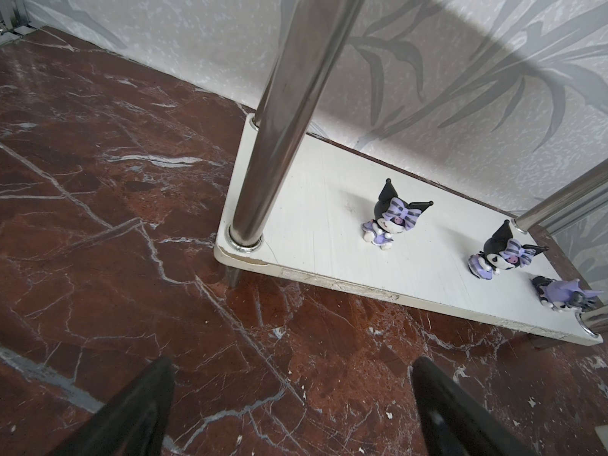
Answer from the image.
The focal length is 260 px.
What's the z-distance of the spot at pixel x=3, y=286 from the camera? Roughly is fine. 18 cm
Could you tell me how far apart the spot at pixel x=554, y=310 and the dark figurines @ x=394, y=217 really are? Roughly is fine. 28 cm
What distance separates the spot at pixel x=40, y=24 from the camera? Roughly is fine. 38 cm
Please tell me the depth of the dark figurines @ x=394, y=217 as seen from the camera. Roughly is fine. 24 cm
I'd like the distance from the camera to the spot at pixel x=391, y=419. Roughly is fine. 24 cm
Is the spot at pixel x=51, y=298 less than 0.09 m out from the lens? no
